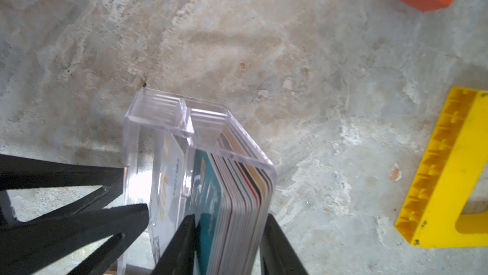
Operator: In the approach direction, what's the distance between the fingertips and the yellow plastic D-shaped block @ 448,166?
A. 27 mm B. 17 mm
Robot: A
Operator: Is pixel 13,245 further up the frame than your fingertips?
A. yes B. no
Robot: B
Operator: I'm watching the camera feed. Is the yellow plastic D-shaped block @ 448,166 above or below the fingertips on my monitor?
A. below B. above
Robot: B
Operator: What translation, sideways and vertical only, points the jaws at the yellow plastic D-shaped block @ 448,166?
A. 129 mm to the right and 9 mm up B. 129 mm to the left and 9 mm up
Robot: A
